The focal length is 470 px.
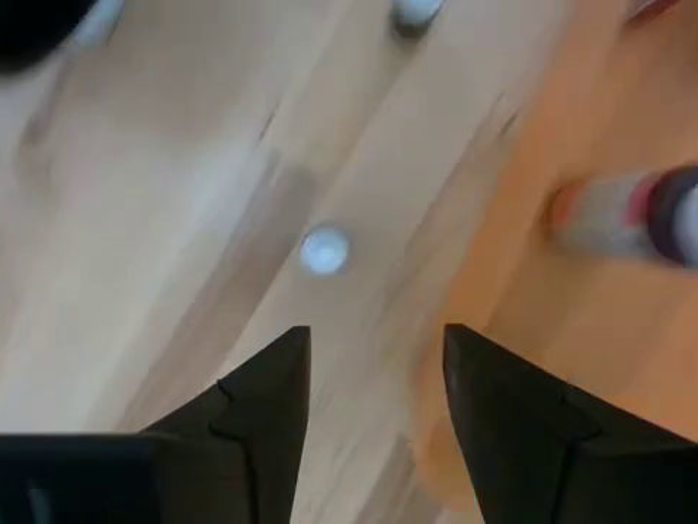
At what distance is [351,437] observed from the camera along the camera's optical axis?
0.751 ft

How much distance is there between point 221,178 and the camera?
0.708 ft

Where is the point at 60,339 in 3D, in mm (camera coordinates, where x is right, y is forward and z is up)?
(-137, 218, -37)

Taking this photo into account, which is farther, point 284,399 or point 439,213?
point 439,213

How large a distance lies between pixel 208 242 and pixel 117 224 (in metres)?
0.043

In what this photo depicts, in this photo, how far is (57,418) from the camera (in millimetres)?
221

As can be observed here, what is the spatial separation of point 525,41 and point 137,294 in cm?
21.5

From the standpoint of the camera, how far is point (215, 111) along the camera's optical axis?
0.700ft

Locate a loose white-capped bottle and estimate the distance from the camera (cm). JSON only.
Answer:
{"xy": [323, 251], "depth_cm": 17.8}

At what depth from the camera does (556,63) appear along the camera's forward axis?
8.61 inches

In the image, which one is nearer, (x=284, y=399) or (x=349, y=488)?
(x=284, y=399)

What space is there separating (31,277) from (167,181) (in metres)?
0.079

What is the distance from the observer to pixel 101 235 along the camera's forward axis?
21.5 centimetres

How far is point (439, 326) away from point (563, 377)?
0.067 meters

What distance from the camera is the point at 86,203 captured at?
21.4 centimetres

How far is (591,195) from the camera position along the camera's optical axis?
0.187 metres

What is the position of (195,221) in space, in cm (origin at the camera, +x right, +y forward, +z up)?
(-7.1, 21.7, 1.9)
